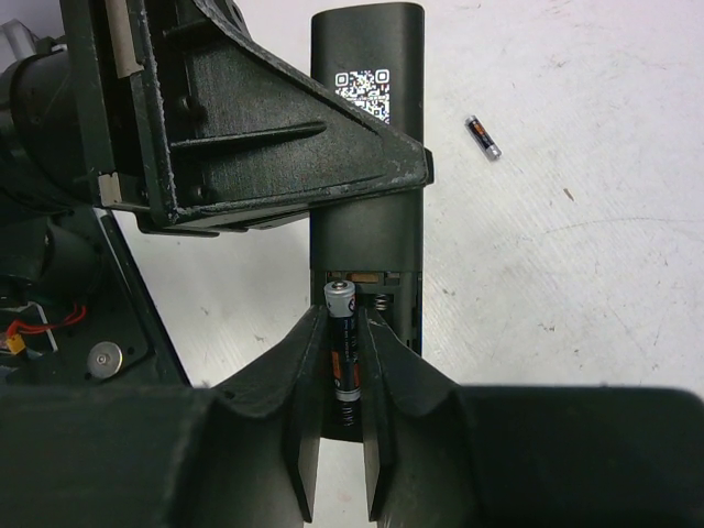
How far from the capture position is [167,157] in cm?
13.3

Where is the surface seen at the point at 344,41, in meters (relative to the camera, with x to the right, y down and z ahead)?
(-0.002, -0.074, 0.144)

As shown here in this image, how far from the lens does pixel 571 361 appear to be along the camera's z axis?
1.067 feet

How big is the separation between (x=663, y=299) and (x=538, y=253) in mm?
99

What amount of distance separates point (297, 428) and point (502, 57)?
0.41 meters

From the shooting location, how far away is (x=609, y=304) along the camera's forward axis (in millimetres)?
333

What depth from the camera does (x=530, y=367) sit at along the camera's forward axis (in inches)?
12.86

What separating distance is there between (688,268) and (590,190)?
94 mm

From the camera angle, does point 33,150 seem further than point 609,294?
No

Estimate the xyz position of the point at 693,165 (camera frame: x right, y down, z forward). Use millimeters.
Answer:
(283, -80, 353)

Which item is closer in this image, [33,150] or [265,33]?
[33,150]

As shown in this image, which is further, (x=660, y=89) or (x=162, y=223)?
(x=660, y=89)

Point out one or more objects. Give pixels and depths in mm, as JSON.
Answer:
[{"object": "table", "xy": [550, 275], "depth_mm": 342}, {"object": "remote", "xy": [367, 237], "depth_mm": 144}]

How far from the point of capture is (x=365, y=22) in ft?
0.47

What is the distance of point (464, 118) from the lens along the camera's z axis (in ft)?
1.25

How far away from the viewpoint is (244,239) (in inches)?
14.68

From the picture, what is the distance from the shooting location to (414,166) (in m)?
0.14

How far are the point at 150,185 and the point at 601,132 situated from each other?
0.37 meters
